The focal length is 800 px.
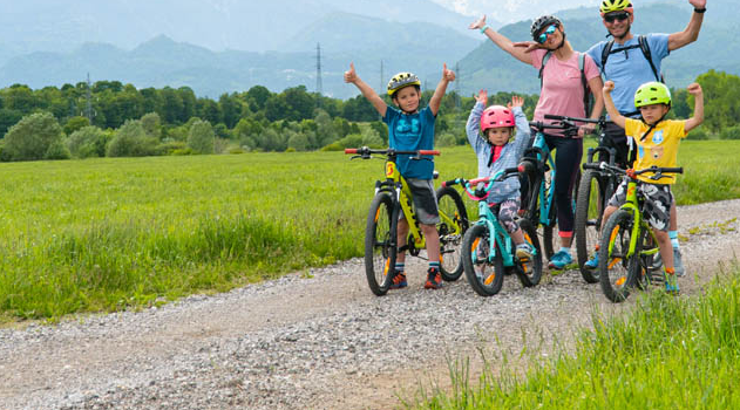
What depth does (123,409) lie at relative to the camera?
200 inches

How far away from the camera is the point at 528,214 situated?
347 inches

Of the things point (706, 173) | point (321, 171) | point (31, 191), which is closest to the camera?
point (706, 173)

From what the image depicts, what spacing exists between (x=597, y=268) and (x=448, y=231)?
165 centimetres

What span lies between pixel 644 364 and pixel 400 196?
14.5 feet

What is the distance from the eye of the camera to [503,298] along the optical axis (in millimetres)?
7997

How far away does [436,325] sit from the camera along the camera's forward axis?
6.96 meters

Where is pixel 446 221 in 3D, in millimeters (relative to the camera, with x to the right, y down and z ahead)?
(868, 192, 9201)

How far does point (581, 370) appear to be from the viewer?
4488mm

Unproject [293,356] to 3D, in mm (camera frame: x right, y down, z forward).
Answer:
(-588, 1166, 6151)

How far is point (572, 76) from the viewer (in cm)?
892

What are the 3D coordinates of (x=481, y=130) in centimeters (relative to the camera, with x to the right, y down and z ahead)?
(121, -81, 874)

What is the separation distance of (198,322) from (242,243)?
3.00m

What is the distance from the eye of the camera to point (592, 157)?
9107mm

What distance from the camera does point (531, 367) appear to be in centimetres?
486

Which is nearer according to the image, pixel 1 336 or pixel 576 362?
pixel 576 362

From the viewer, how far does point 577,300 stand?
7.79 metres

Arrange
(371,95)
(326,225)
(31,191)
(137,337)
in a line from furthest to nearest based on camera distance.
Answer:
(31,191), (326,225), (371,95), (137,337)

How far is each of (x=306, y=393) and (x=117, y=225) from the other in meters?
5.93

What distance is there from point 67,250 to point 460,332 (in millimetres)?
5051

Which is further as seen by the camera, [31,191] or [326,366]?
[31,191]

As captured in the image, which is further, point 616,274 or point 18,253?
point 18,253

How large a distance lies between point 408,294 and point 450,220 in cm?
119
